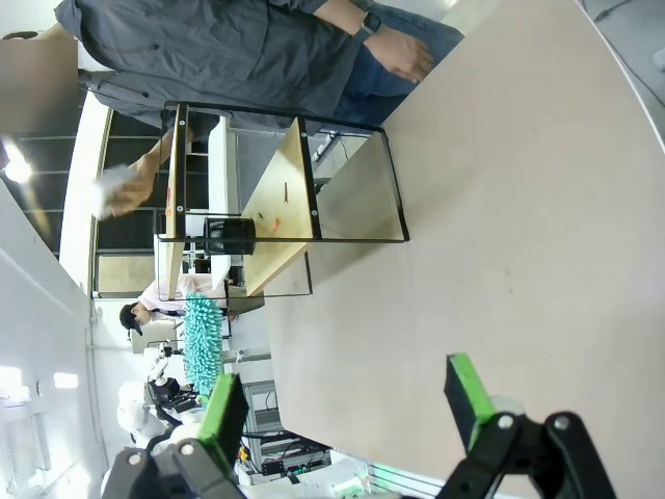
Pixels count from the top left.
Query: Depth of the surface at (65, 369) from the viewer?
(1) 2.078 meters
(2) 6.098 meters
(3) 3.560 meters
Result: 3
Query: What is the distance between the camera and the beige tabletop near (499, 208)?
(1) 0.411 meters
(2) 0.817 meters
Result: 1
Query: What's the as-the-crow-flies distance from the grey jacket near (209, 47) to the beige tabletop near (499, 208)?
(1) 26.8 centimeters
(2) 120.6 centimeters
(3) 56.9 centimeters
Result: 3
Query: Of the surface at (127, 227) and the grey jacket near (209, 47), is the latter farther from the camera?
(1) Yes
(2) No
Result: 2
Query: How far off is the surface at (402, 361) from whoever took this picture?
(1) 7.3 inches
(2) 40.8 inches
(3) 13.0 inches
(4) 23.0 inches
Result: 4
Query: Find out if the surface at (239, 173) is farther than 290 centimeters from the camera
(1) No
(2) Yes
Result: 1
